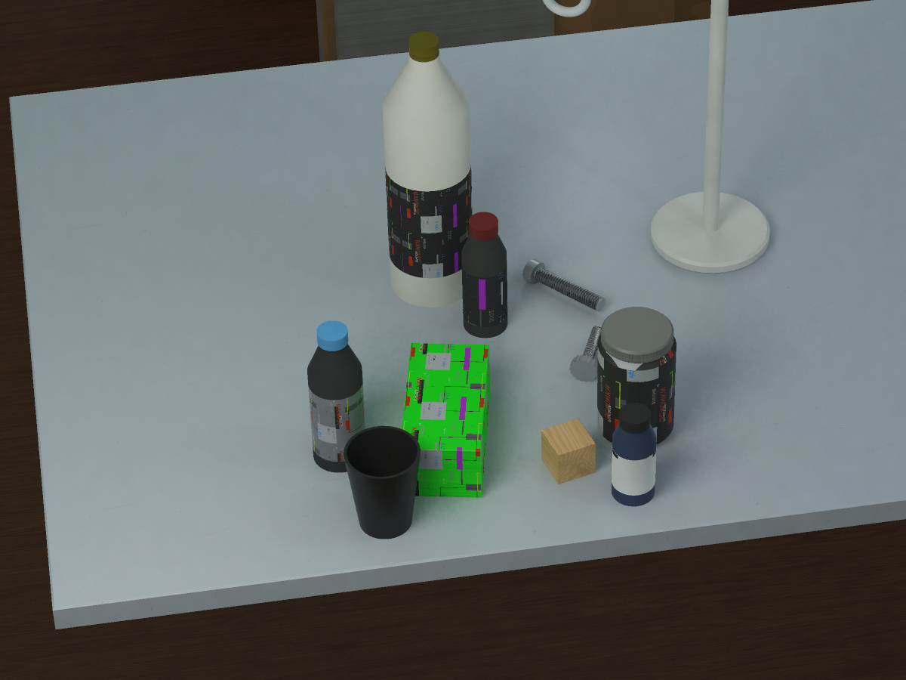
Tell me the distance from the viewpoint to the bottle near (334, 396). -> Approximately 2.98 meters.
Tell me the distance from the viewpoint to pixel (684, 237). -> Approximately 3.29 meters.
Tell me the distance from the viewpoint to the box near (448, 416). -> Approximately 3.01 meters.
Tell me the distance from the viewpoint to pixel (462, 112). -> Approximately 3.09 meters.
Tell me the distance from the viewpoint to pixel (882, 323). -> Approximately 3.20 meters.
